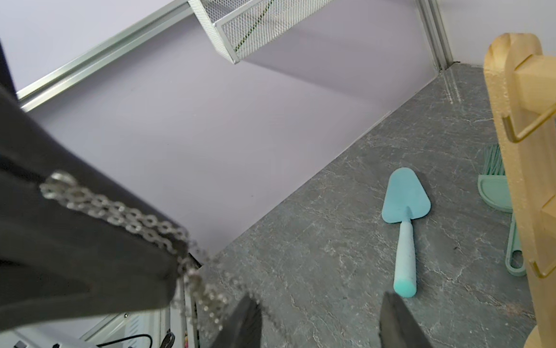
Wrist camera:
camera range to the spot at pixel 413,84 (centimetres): 74
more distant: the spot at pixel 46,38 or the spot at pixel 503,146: spot at pixel 46,38
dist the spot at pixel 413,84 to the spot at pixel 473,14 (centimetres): 19
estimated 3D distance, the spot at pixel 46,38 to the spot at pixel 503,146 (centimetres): 62
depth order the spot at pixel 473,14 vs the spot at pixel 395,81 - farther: spot at pixel 395,81
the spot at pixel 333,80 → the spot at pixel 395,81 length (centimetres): 17
